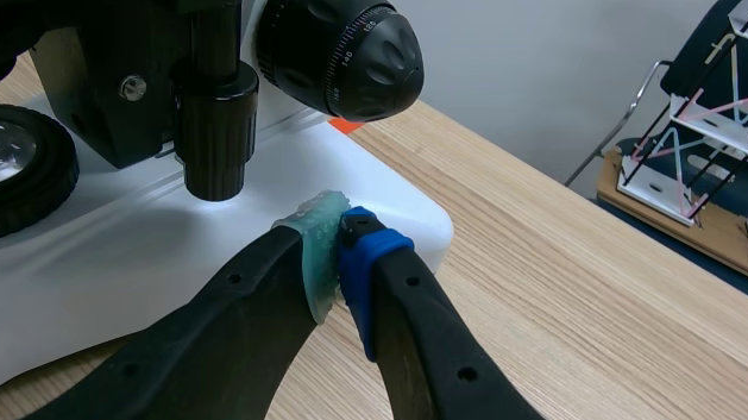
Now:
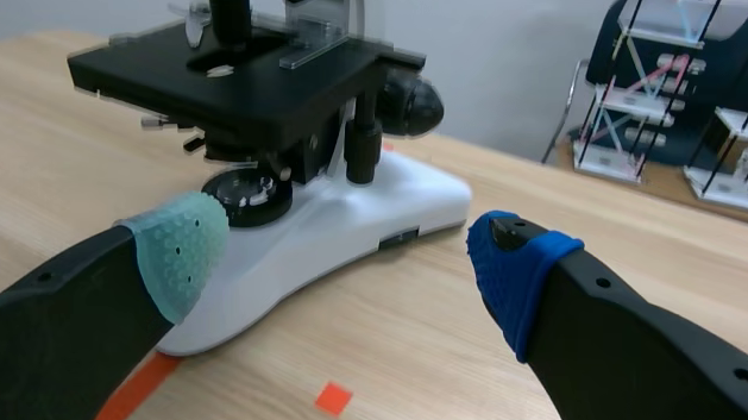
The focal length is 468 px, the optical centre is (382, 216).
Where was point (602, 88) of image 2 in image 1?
[679, 101]
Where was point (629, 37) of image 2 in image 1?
[736, 43]
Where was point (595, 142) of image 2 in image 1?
[649, 163]
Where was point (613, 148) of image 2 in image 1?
[671, 175]
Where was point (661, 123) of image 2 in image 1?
[745, 158]
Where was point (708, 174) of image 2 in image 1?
out of view
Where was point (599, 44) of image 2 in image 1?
[694, 41]
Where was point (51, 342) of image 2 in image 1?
on the gripper
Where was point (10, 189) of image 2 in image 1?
out of view
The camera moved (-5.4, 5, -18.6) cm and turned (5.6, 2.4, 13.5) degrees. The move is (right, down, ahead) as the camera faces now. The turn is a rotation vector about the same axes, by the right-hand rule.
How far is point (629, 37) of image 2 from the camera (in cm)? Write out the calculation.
Same point in image 1: (736, 43)
Lens distortion: small
Without the rotation = (736, 43) rotated by (-5.6, -2.4, -13.5) degrees = (653, 27)
Parallax in x = 653 - 629 = 24 px
Pixels from centre = 653 - 382 = 271 px
Depth = (focal length × move right - pixels from centre × move ahead) / parallax = (468 × (-5.4) - 271 × (-18.6)) / 24 = (-2527.2 - (-5040.6)) / 24 = 2513.4 / 24 = 104.7 cm
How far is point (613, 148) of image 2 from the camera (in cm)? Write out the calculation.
Same point in image 1: (671, 175)
Lens distortion: small
Without the rotation = (671, 175) rotated by (-5.6, -2.4, -13.5) degrees = (630, 159)
Parallax in x = 630 - 613 = 17 px
Pixels from centre = 630 - 382 = 248 px
Depth = (focal length × move right - pixels from centre × move ahead) / parallax = (468 × (-5.4) - 248 × (-18.6)) / 17 = (-2527.2 - (-4612.8)) / 17 = 2085.6 / 17 = 122.7 cm
